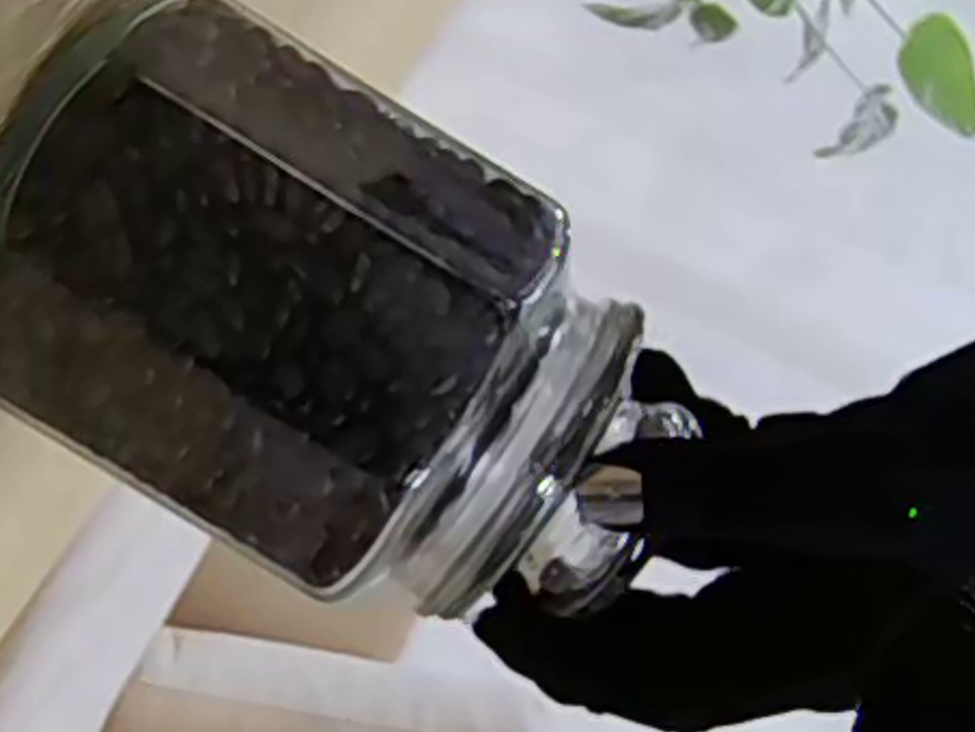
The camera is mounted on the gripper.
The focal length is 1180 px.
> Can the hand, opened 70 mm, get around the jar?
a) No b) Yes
a) No
